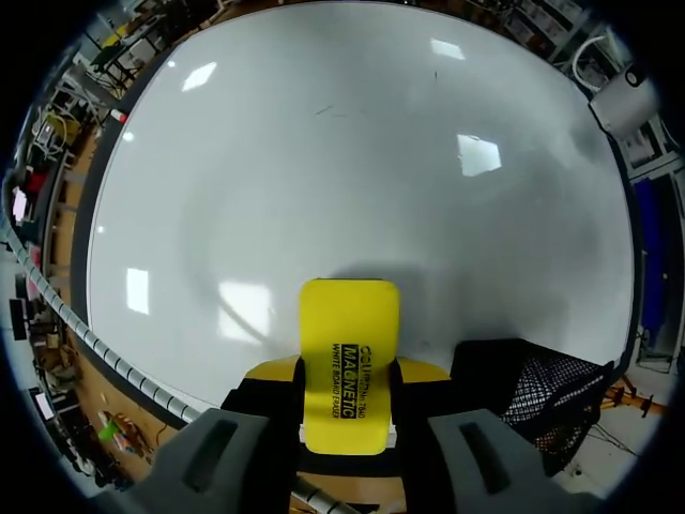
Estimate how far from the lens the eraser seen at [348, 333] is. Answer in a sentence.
Judging by eye, the eraser seen at [348, 333] is 10.9 cm from the camera.
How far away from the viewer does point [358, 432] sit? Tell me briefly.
The range from the camera to point [358, 432] is 10.2 cm.
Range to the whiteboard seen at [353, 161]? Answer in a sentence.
The camera sees the whiteboard seen at [353, 161] at a depth of 15.2 cm.
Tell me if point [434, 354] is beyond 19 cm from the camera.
no
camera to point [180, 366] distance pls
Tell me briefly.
Point [180, 366] lies at roughly 14.4 cm from the camera.
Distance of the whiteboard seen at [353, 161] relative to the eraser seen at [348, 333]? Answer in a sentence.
The distance of the eraser seen at [348, 333] from the whiteboard seen at [353, 161] is about 11.7 cm.
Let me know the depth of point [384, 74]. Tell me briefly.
The scene depth at point [384, 74] is 15.9 cm.
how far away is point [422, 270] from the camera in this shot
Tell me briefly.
Point [422, 270] has a depth from the camera of 14.6 cm.
